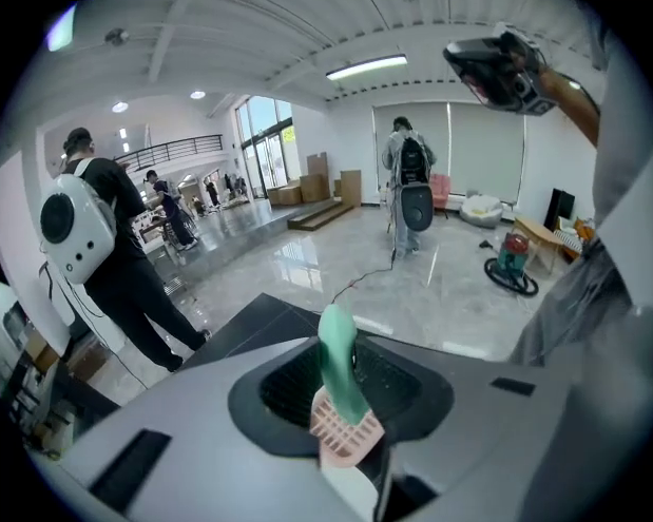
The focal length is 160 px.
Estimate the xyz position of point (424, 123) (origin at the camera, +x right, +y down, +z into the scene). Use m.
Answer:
(2.155, -3.084, 2.521)

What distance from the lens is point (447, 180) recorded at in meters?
2.704

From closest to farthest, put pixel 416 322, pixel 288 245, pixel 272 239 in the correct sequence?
1. pixel 416 322
2. pixel 288 245
3. pixel 272 239

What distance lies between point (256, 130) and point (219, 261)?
17.716 feet

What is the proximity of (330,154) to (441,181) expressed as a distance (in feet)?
9.335

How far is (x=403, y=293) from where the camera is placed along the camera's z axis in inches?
53.09

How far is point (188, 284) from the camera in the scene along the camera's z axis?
1824 mm

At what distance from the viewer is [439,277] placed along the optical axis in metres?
1.433

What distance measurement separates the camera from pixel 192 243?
7.879ft

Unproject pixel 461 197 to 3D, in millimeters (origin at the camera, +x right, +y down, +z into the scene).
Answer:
(3085, -1466, 2823)

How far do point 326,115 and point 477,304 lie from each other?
494.9cm

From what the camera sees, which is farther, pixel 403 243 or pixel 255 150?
pixel 255 150

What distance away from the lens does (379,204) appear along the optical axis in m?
3.901

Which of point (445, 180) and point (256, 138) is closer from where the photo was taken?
point (445, 180)

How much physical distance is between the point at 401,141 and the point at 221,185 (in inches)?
292.55

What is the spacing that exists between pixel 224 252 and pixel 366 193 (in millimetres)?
3563

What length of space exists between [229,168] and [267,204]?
3.459m

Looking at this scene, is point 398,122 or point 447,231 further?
point 447,231

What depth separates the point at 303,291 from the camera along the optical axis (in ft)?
5.099

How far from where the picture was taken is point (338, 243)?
2.381m

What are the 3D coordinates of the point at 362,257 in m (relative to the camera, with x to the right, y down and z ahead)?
(0.447, -0.040, 1.950)

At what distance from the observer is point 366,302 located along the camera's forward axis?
1.338 m

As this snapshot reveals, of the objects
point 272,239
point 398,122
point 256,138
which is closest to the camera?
point 398,122
